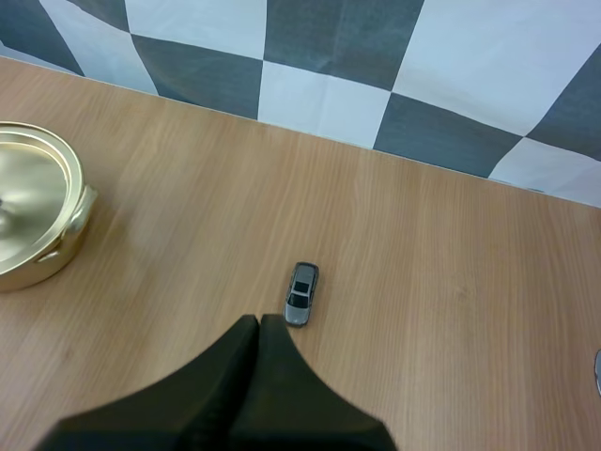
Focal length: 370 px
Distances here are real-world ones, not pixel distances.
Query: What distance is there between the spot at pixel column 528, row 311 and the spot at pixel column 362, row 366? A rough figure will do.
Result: The Euclidean distance from the spot at pixel column 528, row 311 to the spot at pixel column 362, row 366 measures 20 centimetres.
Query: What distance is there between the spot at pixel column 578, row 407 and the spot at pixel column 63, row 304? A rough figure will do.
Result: The Euclidean distance from the spot at pixel column 578, row 407 to the spot at pixel column 63, row 304 measures 52 centimetres.
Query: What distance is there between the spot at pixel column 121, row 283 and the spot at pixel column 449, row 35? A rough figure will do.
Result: The Euclidean distance from the spot at pixel column 121, row 283 to the spot at pixel column 449, row 35 measures 40 centimetres.
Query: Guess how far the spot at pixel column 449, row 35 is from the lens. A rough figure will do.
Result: The depth of the spot at pixel column 449, row 35 is 35 centimetres.
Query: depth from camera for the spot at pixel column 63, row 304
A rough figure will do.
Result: Measured from the camera, the spot at pixel column 63, row 304 is 35 centimetres away.
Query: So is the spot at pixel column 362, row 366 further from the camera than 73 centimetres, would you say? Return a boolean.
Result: False
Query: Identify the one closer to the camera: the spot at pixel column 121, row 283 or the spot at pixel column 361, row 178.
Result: Between the spot at pixel column 361, row 178 and the spot at pixel column 121, row 283, the nearer to the camera turns out to be the spot at pixel column 121, row 283.
